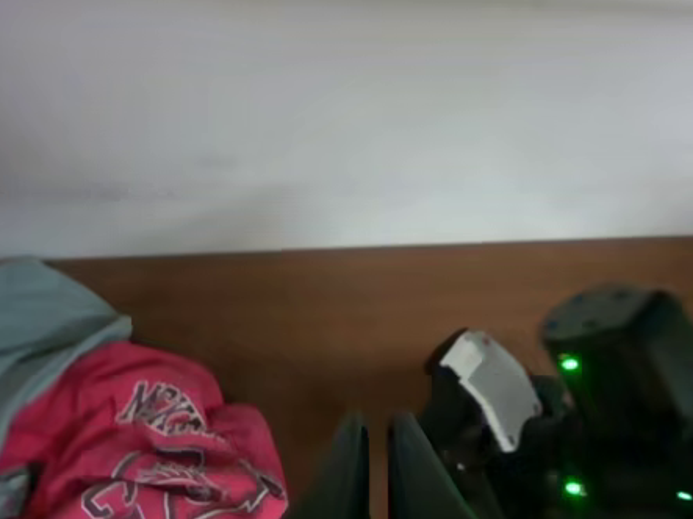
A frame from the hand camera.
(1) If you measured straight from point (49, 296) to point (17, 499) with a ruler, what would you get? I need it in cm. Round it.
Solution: Roughly 23 cm
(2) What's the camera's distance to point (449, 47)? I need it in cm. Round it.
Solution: Roughly 45 cm
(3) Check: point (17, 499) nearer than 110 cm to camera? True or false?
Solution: True
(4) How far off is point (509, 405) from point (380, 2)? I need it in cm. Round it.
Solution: Roughly 32 cm
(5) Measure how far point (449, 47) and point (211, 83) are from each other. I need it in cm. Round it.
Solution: Roughly 21 cm
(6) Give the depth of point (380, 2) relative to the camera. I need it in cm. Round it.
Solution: Roughly 41 cm
